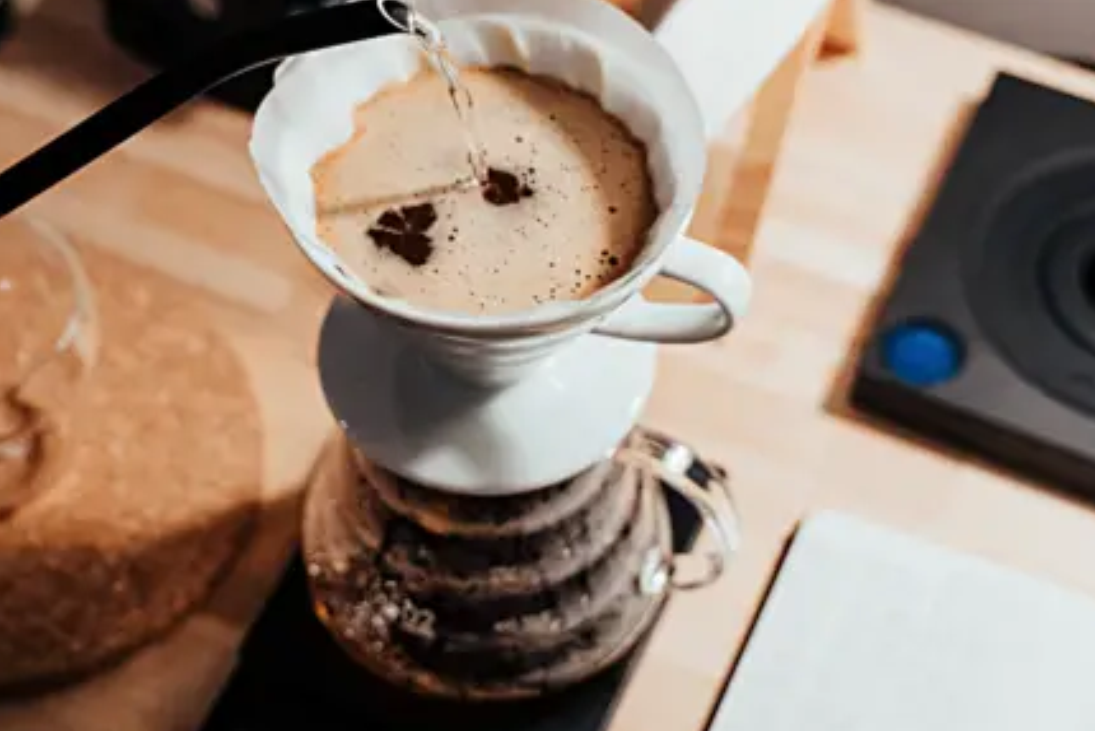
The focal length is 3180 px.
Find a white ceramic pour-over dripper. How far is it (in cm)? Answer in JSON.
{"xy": [538, 352], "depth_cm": 84.3}
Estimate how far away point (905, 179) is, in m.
1.081
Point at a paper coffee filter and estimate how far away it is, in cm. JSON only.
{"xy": [482, 42], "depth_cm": 88.0}
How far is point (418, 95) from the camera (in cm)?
88.4
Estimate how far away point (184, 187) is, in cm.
107.8
